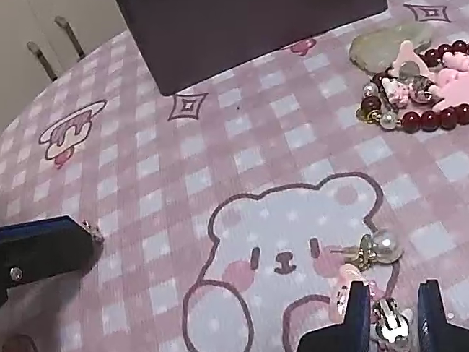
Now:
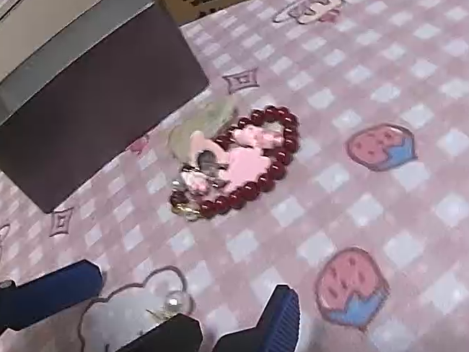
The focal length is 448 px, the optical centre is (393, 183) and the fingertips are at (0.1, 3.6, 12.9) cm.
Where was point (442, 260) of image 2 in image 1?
out of view
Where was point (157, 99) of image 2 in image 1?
[332, 6]
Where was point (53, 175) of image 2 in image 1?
[189, 53]
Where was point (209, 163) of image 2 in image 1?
[412, 77]
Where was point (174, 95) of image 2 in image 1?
[351, 8]
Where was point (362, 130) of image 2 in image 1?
out of view
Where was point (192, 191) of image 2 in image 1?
[392, 100]
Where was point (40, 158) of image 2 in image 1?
[177, 32]
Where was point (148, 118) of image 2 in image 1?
[317, 23]
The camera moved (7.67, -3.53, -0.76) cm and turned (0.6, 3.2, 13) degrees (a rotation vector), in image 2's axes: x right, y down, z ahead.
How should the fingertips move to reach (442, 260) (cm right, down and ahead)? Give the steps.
Same point in image 1: out of view, so can't triangulate
Estimated depth ~ 15.8 cm
Right of the camera = (x - centre x) * depth / focal length = (442 - 393) * 15.8 / 448 = 1.7 cm
Down from the camera = (y - centre y) * depth / focal length = (260 - 183) * 15.8 / 448 = 2.7 cm
From the fingertips = (right, down, depth) - fingertips = (1.7, 2.7, 15.8) - (0.1, 3.6, 12.9) = (1.6, -0.9, 2.9) cm
Between the fingers? no
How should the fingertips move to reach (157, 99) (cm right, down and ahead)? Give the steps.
Same point in image 1: (332, 6)
Lens distortion: too large to triangulate
Estimated depth ~ 24.2 cm
Right of the camera ~ -14.4 cm
Down from the camera ~ -5.1 cm
From the fingertips = (right, down, depth) - fingertips = (-14.4, -5.1, 24.2) - (0.1, 3.6, 12.9) = (-14.5, -8.7, 11.3) cm
Between the fingers? no
